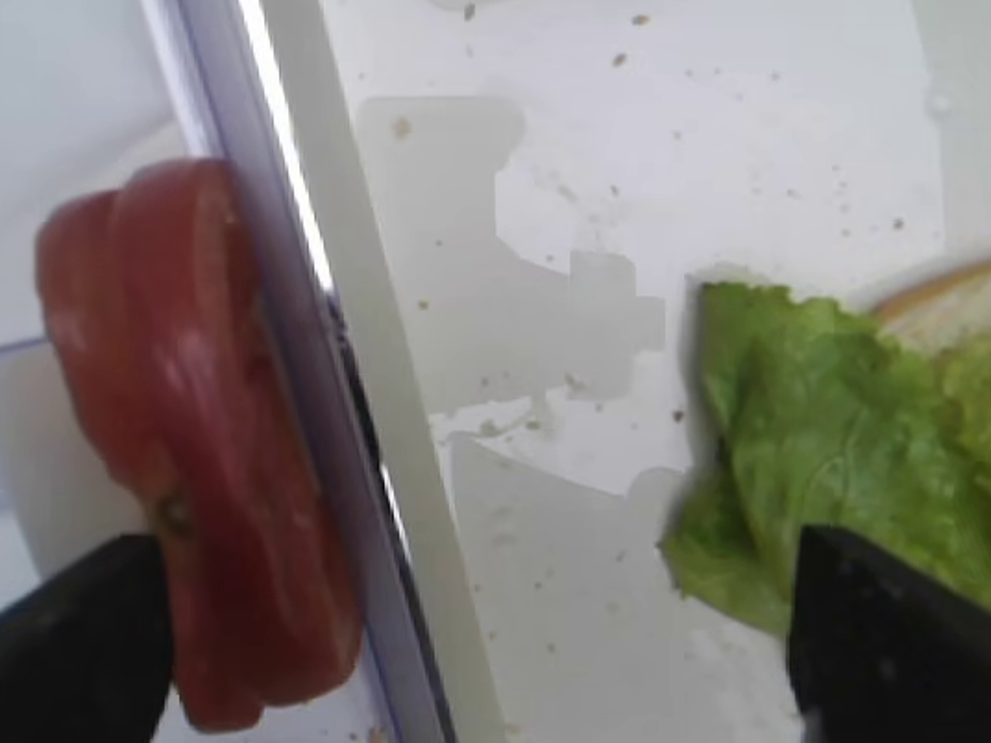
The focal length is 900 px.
Question: Tell me how much farther the gripper must advance to line up with the tomato slices @ (187, 514). (Unit: m) Tell me briefly.
Answer: Looks like 0.019 metres.

Question: My fingers vs the tomato slices @ (187, 514): how far apart, left to right? (Unit: m) Tell me briefly.
Answer: Looks like 0.045 metres to the left.

